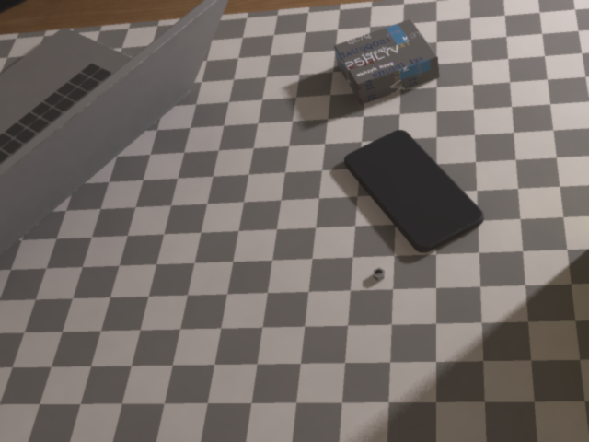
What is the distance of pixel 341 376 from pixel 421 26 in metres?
0.453

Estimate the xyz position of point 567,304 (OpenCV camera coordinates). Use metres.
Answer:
(0.222, 0.068, 0.768)

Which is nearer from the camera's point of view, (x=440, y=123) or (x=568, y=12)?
(x=440, y=123)

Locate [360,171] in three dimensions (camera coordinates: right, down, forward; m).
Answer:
(0.063, -0.047, 0.899)

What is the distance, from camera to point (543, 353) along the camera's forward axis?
29.23 inches

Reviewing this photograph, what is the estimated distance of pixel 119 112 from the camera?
86.9 cm

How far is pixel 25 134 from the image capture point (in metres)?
1.019

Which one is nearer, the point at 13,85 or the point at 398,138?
the point at 398,138

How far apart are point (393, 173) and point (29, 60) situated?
0.485m

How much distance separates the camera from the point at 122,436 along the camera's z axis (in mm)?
761

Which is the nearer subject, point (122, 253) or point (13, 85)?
point (122, 253)

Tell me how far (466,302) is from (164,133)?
15.28 inches

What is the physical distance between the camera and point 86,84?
3.477 feet

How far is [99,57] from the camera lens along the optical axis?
1.091 m

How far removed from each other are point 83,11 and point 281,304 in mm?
2074

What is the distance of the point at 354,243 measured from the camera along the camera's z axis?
852 mm

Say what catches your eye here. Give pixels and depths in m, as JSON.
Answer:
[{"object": "phone", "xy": [413, 191], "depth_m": 0.870}]

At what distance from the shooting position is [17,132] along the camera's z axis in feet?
3.362
